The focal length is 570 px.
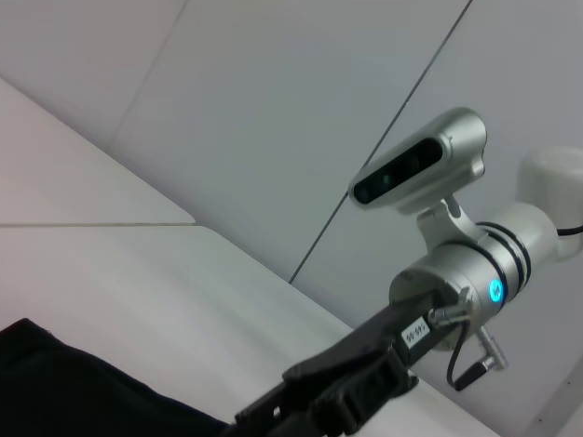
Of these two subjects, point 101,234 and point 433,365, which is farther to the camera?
point 433,365

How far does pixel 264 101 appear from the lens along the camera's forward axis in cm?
89.3

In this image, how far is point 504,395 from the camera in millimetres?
814

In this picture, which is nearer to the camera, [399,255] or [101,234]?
[101,234]

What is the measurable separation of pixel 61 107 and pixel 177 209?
296 mm

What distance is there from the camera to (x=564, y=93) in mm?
781

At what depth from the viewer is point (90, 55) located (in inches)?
37.96

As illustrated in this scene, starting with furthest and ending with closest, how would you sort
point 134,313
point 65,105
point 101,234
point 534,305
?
point 65,105 → point 534,305 → point 101,234 → point 134,313

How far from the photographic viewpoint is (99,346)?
0.417m

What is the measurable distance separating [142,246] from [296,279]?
0.300 m

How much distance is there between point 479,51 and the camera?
0.807 metres

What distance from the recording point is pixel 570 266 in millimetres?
792

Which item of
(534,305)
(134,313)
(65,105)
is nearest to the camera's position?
(134,313)

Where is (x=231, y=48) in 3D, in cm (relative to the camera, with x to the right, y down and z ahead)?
(-9.5, -26.9, 90.4)

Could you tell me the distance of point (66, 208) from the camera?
0.627 m

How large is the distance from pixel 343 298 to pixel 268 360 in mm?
321

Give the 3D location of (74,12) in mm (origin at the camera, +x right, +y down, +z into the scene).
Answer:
(-365, -349, 967)

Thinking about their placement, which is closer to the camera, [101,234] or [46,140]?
[101,234]

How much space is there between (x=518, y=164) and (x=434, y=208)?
42.5 centimetres

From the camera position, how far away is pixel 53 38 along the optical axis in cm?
97.7

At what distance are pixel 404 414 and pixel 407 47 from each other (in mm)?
507

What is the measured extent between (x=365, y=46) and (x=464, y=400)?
536 mm

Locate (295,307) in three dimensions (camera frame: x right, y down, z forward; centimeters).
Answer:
(0.6, 12.3, 77.9)
